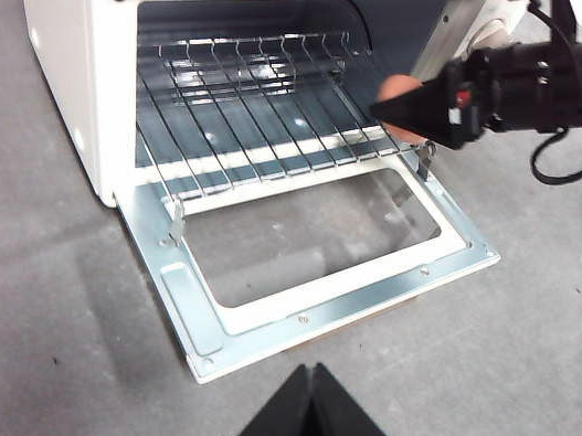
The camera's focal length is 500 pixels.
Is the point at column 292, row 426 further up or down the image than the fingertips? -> down
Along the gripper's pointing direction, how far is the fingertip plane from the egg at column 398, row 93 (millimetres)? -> 322
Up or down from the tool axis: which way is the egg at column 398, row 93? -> up
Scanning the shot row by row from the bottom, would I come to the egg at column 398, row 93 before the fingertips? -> no
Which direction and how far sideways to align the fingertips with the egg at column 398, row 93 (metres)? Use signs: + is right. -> +0.068
